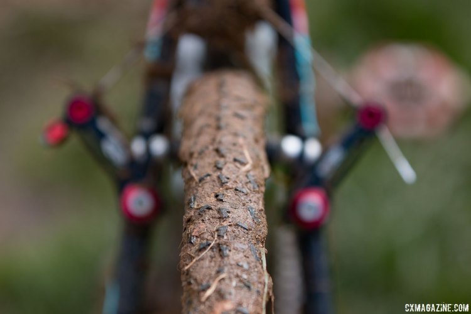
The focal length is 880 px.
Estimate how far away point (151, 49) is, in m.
0.426
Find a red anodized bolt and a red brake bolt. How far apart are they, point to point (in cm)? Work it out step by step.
Red anodized bolt: at (139, 203), depth: about 39.4 cm
Red brake bolt: at (310, 208), depth: about 39.3 cm
Difference across the image: about 7.6 cm
Depth difference = 39.4 - 39.3 = 0.1 cm
Straight-line distance = sqrt(difference across the image^2 + depth difference^2) = sqrt(7.6^2 + 0.1^2) = 7.6 cm
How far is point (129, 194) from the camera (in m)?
0.393
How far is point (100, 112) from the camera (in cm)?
40.5
